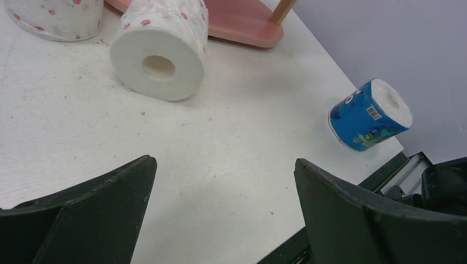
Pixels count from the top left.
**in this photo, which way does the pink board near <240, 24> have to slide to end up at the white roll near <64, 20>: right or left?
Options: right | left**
left

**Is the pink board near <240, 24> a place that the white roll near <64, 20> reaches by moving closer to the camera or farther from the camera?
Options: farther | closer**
farther

